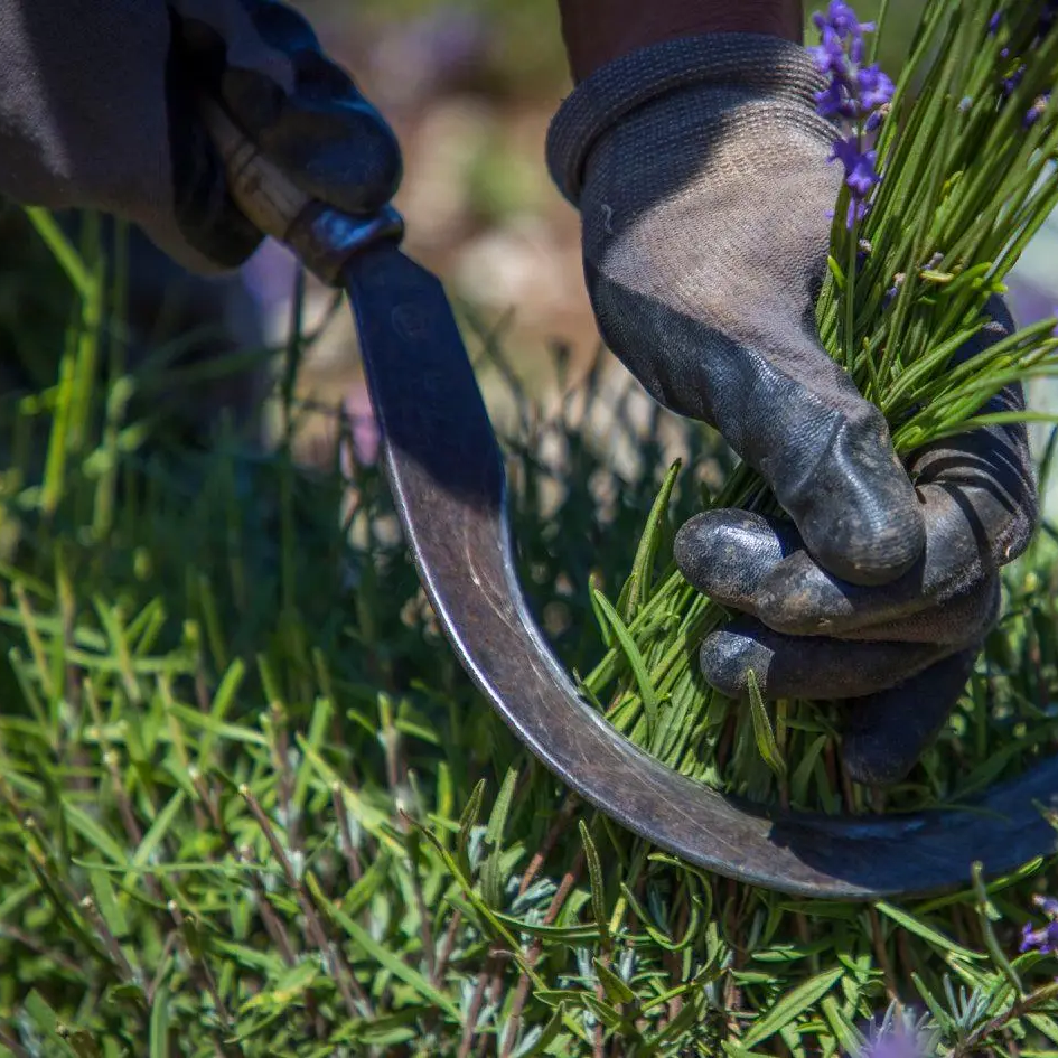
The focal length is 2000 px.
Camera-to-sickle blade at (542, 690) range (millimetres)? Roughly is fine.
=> 597mm.
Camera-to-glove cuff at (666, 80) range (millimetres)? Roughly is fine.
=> 615mm.
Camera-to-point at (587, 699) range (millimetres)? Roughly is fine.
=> 610mm.
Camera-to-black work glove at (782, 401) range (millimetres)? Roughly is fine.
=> 554mm.
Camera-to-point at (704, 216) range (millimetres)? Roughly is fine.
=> 598mm.
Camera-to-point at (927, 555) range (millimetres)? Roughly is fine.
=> 549mm.
